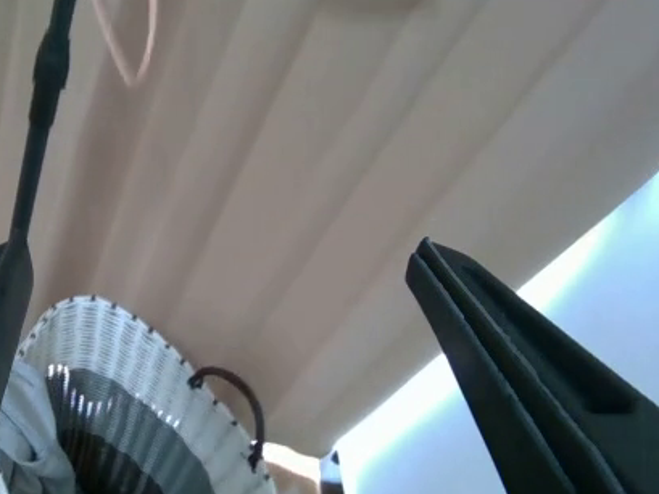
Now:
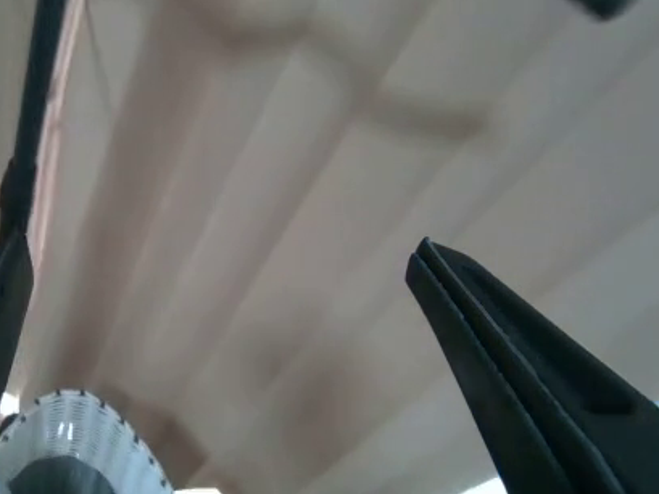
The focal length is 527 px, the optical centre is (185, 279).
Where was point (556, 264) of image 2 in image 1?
[489, 130]
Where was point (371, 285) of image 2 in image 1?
[339, 171]
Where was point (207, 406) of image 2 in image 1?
[195, 326]
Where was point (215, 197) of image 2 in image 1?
[200, 95]
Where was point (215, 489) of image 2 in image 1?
hidden
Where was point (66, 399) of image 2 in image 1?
[78, 305]
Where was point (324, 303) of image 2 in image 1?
[299, 195]
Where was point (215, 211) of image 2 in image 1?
[200, 111]
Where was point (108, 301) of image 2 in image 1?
[101, 222]
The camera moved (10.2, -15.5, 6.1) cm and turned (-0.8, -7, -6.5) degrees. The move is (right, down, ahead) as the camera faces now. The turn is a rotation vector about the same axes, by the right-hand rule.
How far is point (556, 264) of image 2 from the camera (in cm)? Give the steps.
Match in image 1: (489, 130)
Lens distortion: small
Without the rotation = (489, 130) rotated by (0.8, 7, 6.5) degrees = (601, 151)
Shift in y = 151 − 264 = -113 px
Pixels from centre = 151 − 279 = -128 px
Depth = (focal length × move down − pixels from centre × move ahead) / shift = (527 × (-15.5) − (-128) × 6.1) / (-113) = (-8168.5 − (-780.8)) / (-113) = -7387.7 / (-113) = 65.4 cm
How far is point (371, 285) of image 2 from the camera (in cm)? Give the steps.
Match in image 1: (339, 171)
Lens distortion: small
Without the rotation = (339, 171) rotated by (0.8, 7, 6.5) degrees = (425, 181)
Shift in y = 181 − 285 = -104 px
Pixels from centre = 181 − 279 = -98 px
Depth = (focal length × move down − pixels from centre × move ahead) / shift = (527 × (-15.5) − (-98) × 6.1) / (-104) = (-8168.5 − (-597.8)) / (-104) = -7570.7 / (-104) = 72.8 cm
